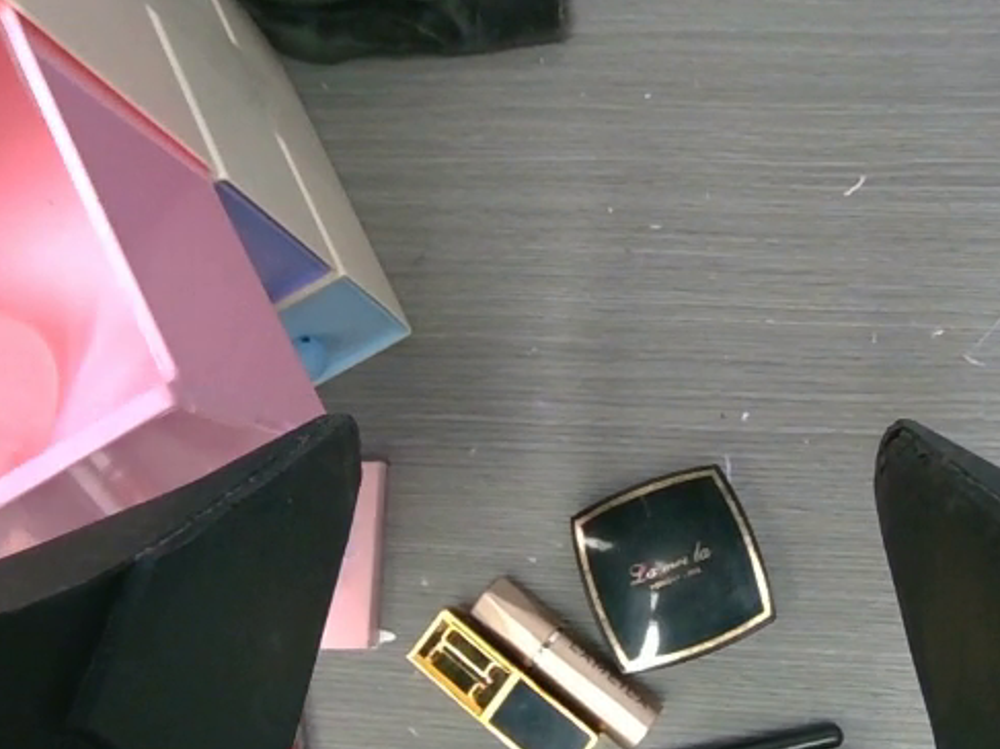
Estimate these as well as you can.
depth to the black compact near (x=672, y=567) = 330 millimetres.
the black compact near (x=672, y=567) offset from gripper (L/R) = Right 20 millimetres.
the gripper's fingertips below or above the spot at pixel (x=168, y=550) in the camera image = Above.
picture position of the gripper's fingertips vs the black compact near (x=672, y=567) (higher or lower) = Higher.
